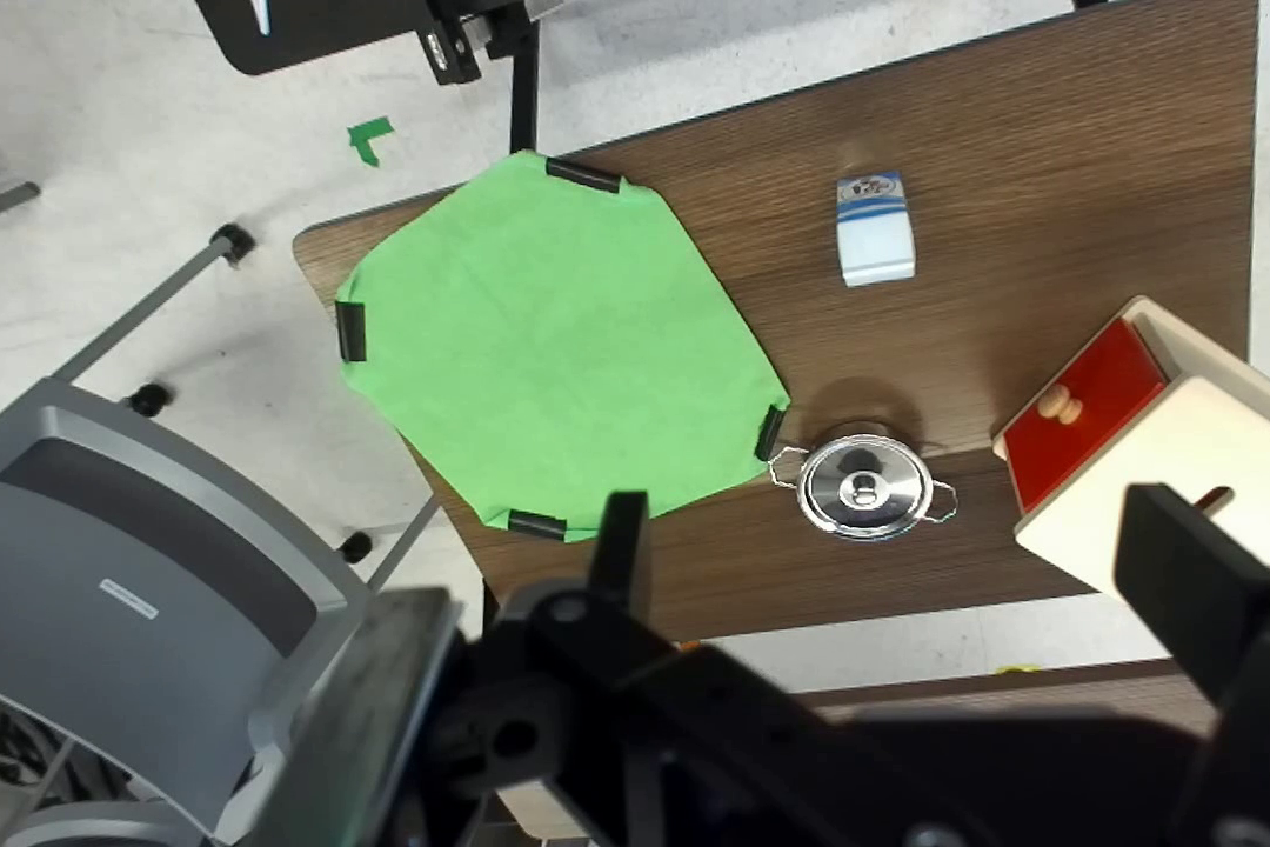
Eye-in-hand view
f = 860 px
1. What gripper opening do I need for the blue-white milk carton at (x=874, y=228)? In cm, please. A rough figure will do. Spell it out.
Four centimetres
2. Please identify which of the green towel at (x=561, y=353) and the red drawer at (x=1089, y=412) is nearest the camera.
The red drawer
3. Between the blue-white milk carton at (x=874, y=228) and the silver lid at (x=867, y=486), which is further from where the shot was taken?
The silver lid
4. Give the depth of the small silver pot at (x=783, y=468) relative to the camera. In cm, please. A rough figure will do. Spell it out.
Sixty-eight centimetres
